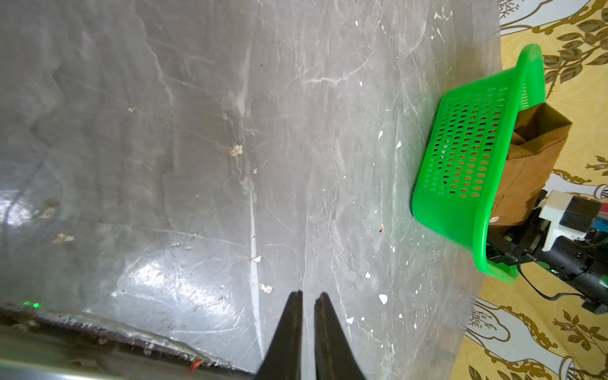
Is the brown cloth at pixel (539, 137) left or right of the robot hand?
right

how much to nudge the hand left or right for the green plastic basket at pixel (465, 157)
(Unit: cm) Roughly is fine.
From here, 20 cm to the right.

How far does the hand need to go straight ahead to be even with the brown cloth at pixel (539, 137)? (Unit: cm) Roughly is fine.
Around 22 cm forward.

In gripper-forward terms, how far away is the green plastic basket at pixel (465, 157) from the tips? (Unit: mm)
Approx. 190 mm.

